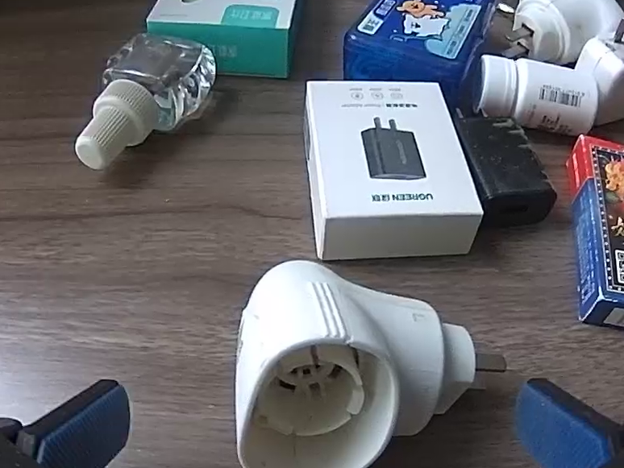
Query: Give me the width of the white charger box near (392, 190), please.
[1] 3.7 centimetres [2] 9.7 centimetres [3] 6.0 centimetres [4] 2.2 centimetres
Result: 3
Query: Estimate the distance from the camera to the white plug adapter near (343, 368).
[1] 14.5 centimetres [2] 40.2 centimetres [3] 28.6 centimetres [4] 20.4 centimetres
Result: 1
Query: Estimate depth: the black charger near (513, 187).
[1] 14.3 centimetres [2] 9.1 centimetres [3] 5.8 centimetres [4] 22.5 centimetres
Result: 4
